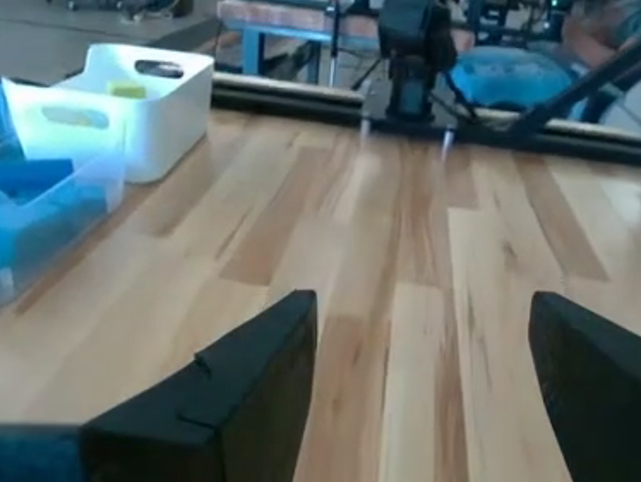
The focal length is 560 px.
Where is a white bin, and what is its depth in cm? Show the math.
Position in the image: (163, 120)
Opposite edges: (5, 97), (206, 124)
Size in pixels = √((206 - 5)² + (124 - 97)²) = 203 px
Real size ≈ 18.8 cm
Depth = focal length · real size / size in pixels = 560 · 18.8 / 203 = 51.9 cm
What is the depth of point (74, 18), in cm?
410.0
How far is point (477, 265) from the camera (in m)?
0.444
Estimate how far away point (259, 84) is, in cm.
77.1
